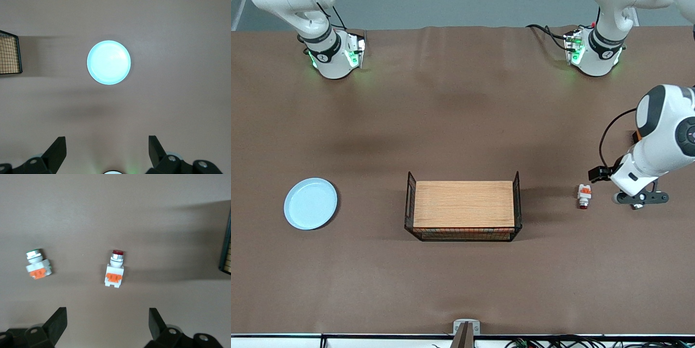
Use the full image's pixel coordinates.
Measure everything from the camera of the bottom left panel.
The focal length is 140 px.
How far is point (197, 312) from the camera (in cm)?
36.4
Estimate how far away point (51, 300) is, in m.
0.353
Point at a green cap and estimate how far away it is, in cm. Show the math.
Position in the image: (38, 265)
Edge pixels: (32, 250), (42, 277)
Apparent size = √((42 - 32)² + (277 - 250)²) = 29 px
True size ≈ 6.2 cm
Distance from the camera = focal length × true size / apparent size = 140 × 6.2 / 29 = 29.9 cm
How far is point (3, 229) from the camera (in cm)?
30.8
